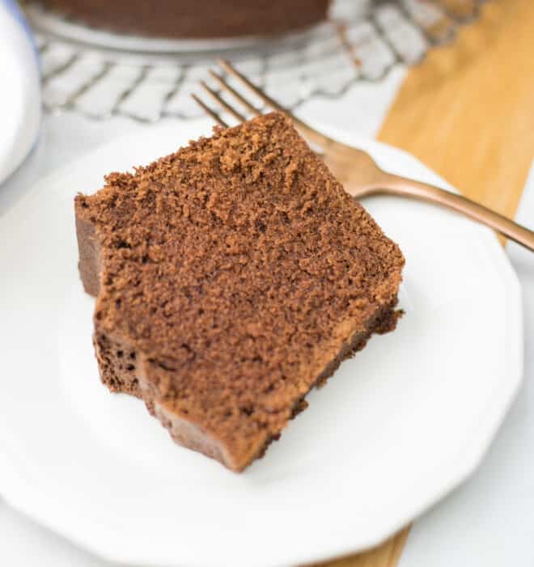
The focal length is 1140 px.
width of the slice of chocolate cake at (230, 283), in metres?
0.094 metres, roughly.
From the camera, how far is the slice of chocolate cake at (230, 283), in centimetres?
Roughly 32.5 centimetres.
